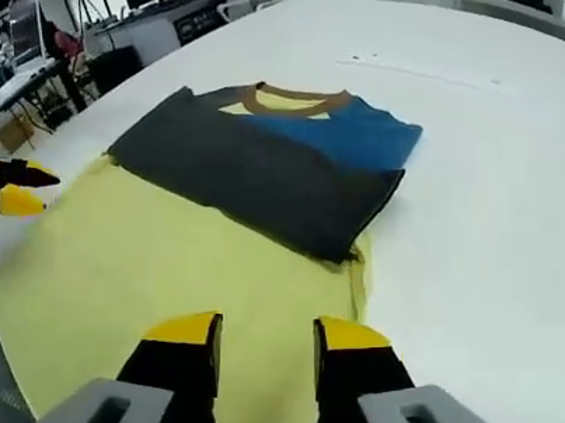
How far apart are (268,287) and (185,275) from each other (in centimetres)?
6.1

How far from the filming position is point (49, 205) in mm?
285

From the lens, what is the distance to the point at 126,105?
443mm

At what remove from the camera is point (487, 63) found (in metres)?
0.367

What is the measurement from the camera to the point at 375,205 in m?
0.197

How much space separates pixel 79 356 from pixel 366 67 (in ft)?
1.562

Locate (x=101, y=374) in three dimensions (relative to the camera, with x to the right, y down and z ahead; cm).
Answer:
(-11.8, 11.6, 15.0)

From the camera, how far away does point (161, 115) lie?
1.104ft

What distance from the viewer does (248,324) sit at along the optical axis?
0.556 ft

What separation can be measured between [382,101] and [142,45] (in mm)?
2297

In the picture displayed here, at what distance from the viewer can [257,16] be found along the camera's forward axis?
0.760m

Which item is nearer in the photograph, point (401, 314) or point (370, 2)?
point (401, 314)

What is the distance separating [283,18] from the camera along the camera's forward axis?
68.5 centimetres

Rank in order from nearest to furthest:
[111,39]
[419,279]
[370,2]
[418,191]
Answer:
[419,279] → [418,191] → [370,2] → [111,39]

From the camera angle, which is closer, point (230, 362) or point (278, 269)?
point (230, 362)

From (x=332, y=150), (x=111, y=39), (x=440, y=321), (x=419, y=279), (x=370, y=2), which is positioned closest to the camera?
(x=440, y=321)

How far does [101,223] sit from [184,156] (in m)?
0.110

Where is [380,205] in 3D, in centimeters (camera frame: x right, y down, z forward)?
(6.7, -0.3, 19.4)

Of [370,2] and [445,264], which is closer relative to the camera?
[445,264]

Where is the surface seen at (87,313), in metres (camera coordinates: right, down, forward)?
(-0.148, 0.084, 0.183)

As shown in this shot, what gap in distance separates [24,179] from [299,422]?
1.139 feet

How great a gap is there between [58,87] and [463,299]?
3.935 metres

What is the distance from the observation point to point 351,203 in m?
0.208
